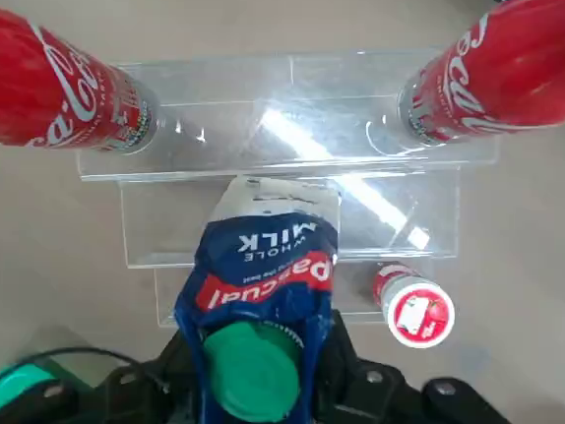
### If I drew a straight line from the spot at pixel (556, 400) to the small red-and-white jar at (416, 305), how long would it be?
0.278 meters.

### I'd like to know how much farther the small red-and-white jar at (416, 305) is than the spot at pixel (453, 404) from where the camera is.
0.218 meters.

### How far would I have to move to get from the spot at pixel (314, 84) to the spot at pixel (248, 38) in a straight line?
0.176 meters.

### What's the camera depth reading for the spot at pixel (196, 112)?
0.257 meters.

